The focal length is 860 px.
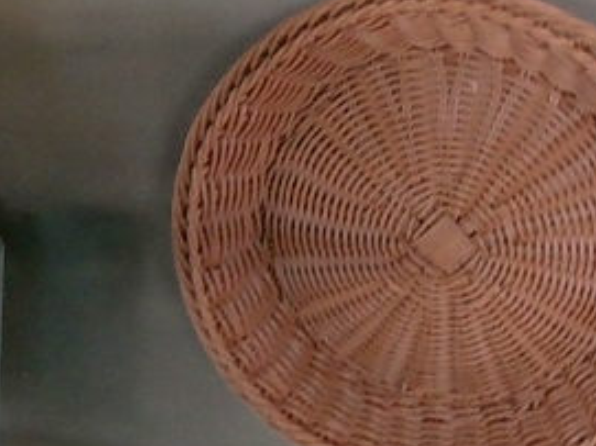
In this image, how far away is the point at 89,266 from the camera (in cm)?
58.3

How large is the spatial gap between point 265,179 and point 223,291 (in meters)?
0.069

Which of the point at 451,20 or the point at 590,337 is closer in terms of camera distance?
the point at 451,20

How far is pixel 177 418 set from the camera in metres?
0.604

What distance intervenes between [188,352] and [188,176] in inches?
6.03

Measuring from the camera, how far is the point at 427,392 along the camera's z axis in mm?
523

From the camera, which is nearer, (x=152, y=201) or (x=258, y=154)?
(x=258, y=154)

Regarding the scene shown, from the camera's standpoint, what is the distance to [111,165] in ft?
1.819

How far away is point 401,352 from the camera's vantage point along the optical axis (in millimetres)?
520

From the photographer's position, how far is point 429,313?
0.505 metres

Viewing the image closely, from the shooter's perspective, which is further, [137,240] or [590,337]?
[137,240]

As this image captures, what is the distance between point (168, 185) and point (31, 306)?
13.9 cm

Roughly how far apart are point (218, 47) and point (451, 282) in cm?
19.0

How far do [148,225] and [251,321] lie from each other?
0.095 meters

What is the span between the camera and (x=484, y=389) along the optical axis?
1.675 ft

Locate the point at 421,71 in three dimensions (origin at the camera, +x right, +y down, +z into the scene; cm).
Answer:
(6.7, -8.2, 46.2)

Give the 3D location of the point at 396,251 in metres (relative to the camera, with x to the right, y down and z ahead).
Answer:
(0.059, 0.017, 0.500)

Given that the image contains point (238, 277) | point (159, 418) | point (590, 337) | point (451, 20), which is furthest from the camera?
point (159, 418)

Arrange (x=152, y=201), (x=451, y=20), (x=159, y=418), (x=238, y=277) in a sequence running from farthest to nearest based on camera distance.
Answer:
(x=159, y=418) → (x=152, y=201) → (x=238, y=277) → (x=451, y=20)

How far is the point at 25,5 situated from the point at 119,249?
0.153 metres

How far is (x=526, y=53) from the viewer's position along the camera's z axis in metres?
0.424

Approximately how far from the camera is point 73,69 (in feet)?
1.775

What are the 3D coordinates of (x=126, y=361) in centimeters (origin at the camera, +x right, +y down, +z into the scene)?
(-11.3, 9.4, 60.0)
